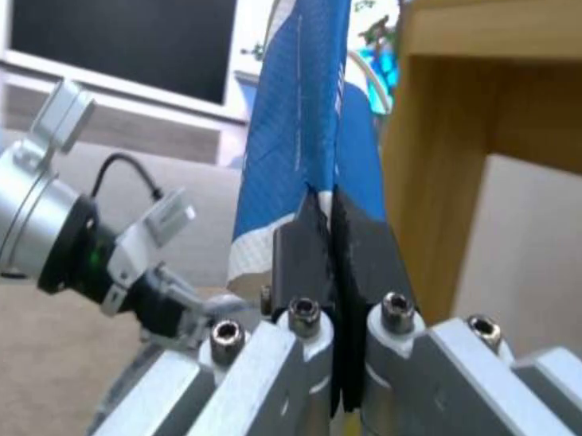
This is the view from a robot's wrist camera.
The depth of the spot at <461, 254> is 1056 millimeters.
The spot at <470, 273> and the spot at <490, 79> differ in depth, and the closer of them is the spot at <490, 79>.
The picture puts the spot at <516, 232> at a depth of 1279 millimeters.
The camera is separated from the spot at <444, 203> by 983 millimeters.
